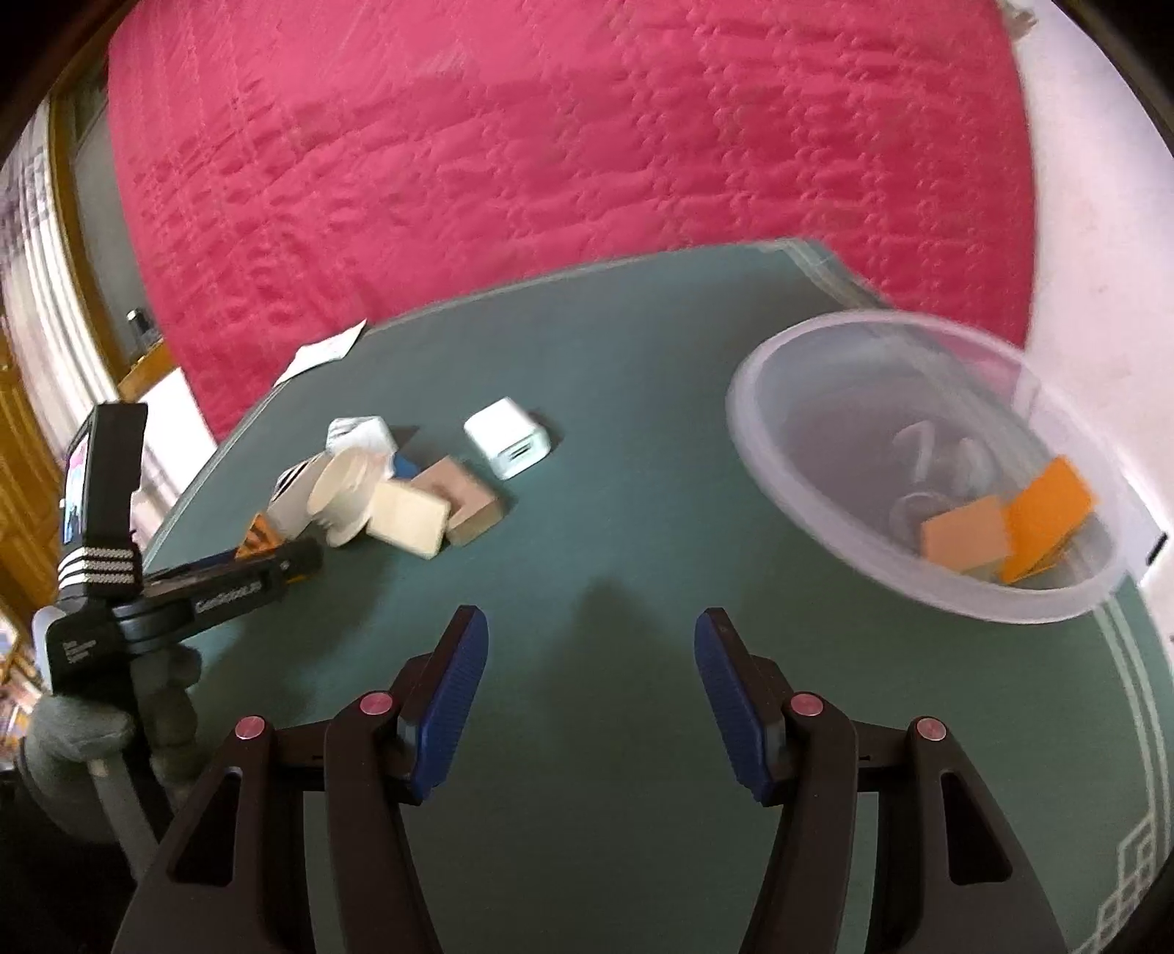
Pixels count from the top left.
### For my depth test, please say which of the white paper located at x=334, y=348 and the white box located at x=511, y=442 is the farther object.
white paper

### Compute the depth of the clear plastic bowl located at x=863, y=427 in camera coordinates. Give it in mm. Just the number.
208

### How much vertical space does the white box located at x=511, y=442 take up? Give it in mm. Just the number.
23

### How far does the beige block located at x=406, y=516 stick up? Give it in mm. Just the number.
34

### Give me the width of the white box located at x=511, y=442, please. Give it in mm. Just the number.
32

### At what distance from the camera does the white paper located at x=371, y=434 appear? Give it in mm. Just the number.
283

